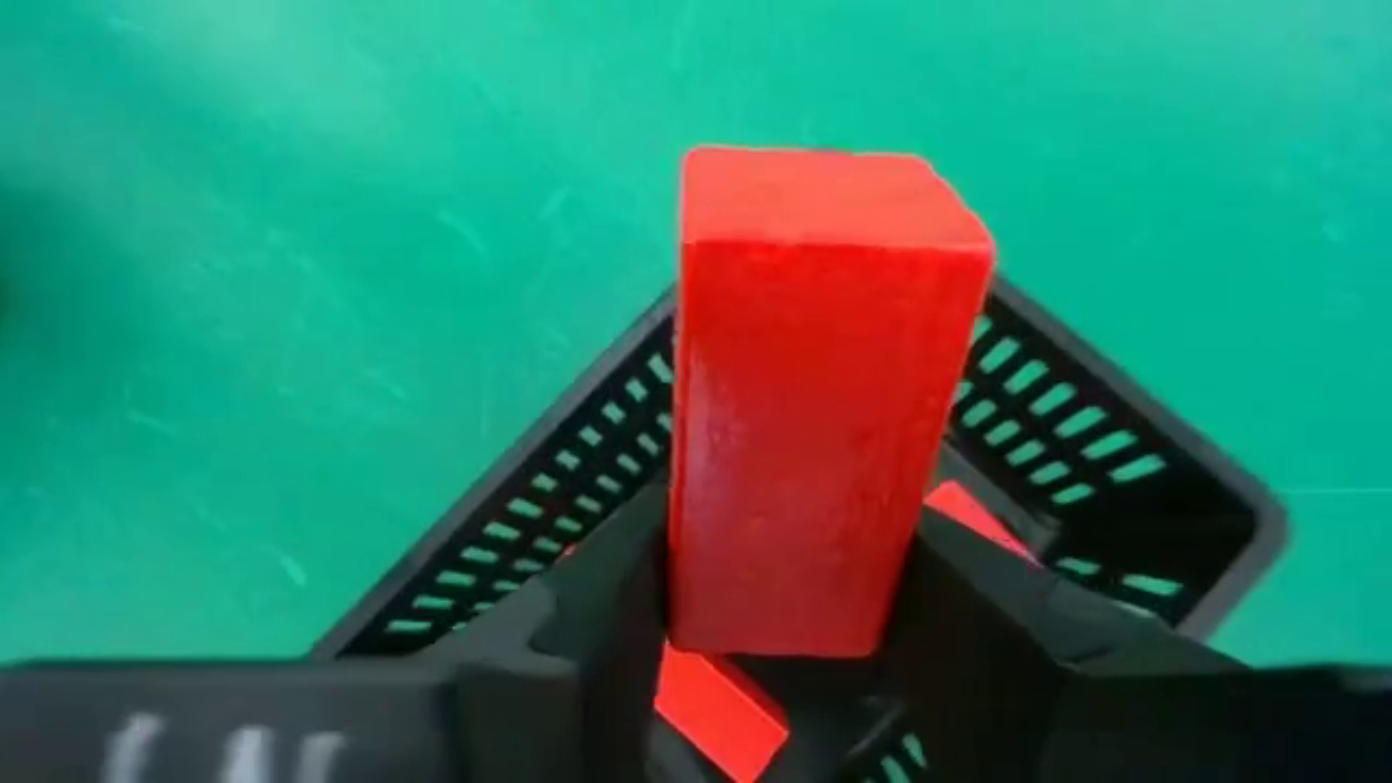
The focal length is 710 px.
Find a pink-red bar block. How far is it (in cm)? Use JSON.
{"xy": [816, 392], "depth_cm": 7.2}
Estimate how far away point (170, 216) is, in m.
0.223
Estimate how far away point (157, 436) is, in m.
0.206
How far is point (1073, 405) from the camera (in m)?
0.133
